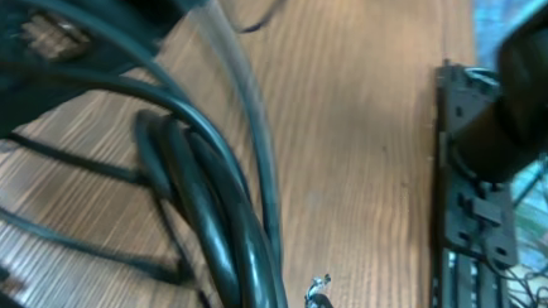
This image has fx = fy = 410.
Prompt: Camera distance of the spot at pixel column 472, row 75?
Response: 456 millimetres

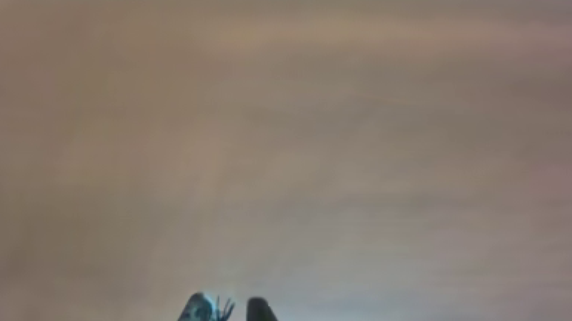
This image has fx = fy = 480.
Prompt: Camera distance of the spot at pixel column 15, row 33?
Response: 541 millimetres

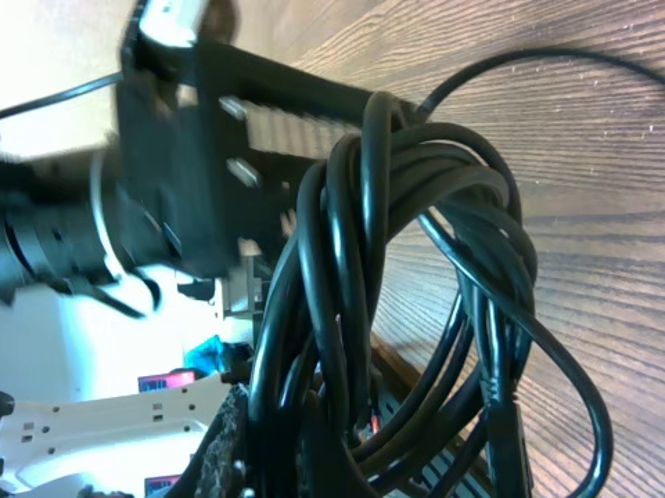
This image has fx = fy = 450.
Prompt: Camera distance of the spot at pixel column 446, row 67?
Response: 352 millimetres

